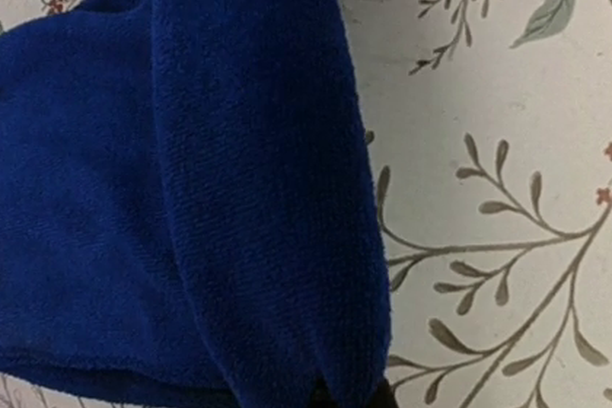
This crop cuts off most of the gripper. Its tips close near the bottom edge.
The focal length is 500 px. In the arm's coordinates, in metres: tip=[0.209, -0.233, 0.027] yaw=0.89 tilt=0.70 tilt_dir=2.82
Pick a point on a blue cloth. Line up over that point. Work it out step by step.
Blue cloth: pixel (131, 213)
Spot straight below the gripper: (380, 369)
Gap right in the image ≈ -0.071 m
Gap up in the image ≈ 0.039 m
Image right, in the arm's axes = (cos(yaw), sin(yaw)) = (cos(0.89), sin(0.89)) = (0.629, 0.777)
Image up, in the arm's axes = (-sin(yaw), cos(yaw)) = (-0.777, 0.629)
Move = gap right * image right + gap up * image up = -0.071 * (0.629, 0.777) + 0.039 * (-0.777, 0.629) = (-0.075, -0.031) m
Goal = tip + move = (0.209, -0.233) + (-0.075, -0.031) = (0.134, -0.264) m
Distance to move = sqrt((-0.075)^2 + (-0.031)^2) = 0.081 m
Lined up already (within 0.02 m)? 0.081 >= 0.02, so no
